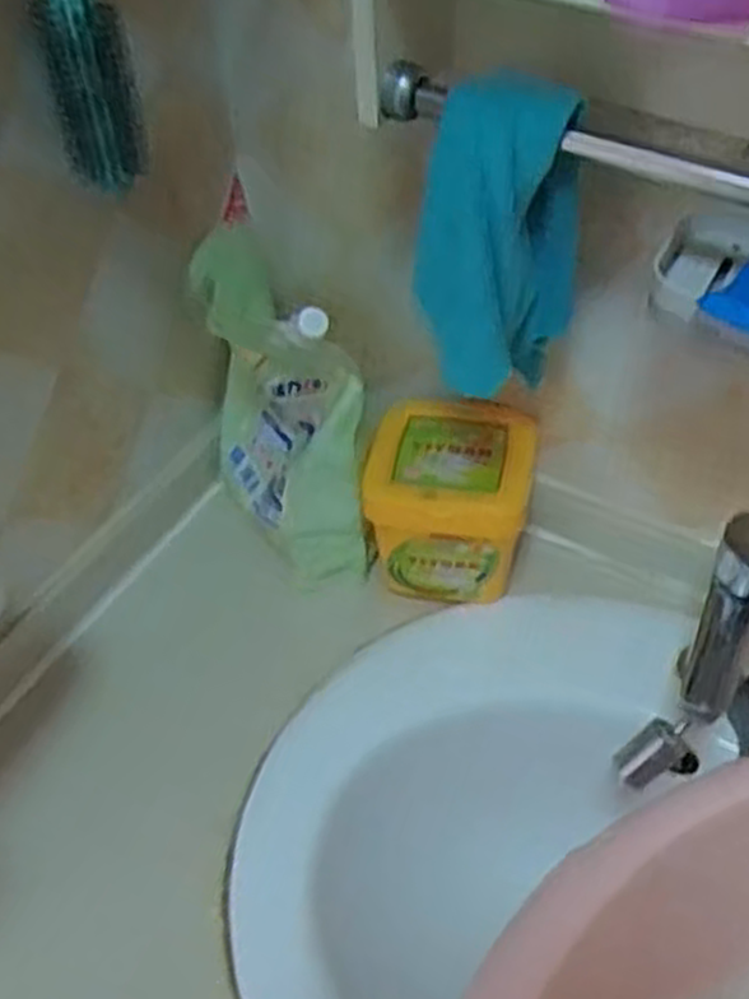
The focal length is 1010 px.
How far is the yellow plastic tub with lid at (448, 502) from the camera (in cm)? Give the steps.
Edges: (448, 401), (448, 605)
Physical size: about 15.3 cm
Apparent size = 605 - 401 = 204 px
Distance = focal length * physical size / apparent size = 1010 * 15.3 / 204 = 75.8 cm
